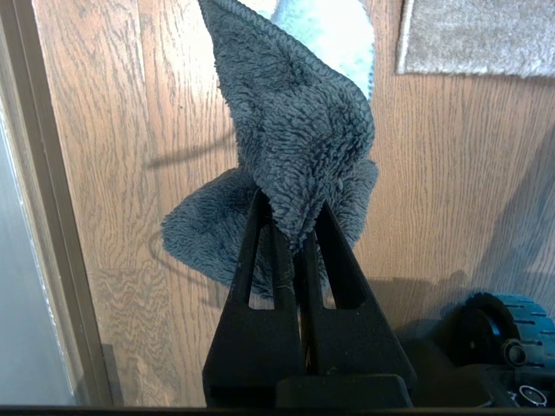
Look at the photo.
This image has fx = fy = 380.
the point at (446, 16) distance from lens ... 0.41 m
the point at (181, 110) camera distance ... 0.45 m
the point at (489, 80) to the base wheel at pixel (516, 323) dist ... 0.29 m
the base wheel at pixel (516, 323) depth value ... 0.46 m
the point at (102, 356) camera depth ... 0.59 m
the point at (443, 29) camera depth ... 0.42 m
